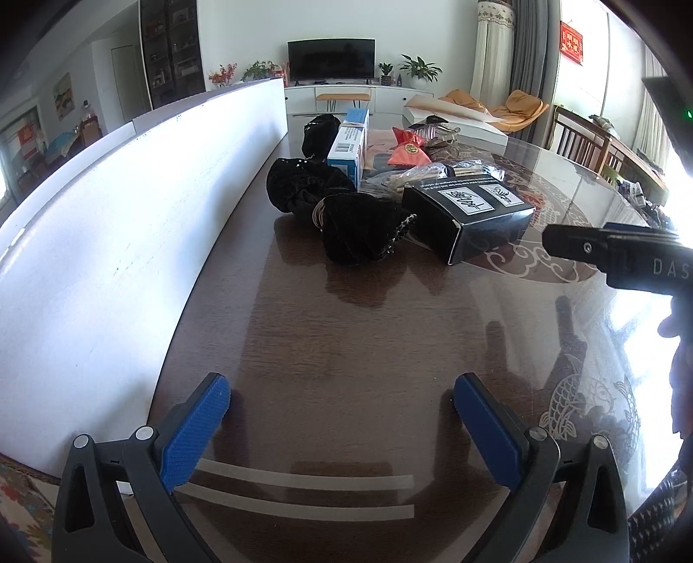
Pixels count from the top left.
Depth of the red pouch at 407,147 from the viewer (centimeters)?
21.0 centimeters
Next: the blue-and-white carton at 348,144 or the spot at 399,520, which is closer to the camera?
the spot at 399,520
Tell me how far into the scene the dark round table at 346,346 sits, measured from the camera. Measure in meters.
0.127 meters
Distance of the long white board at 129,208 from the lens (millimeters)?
84 millimeters
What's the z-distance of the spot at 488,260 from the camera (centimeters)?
16.7 centimeters
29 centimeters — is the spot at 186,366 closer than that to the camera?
yes
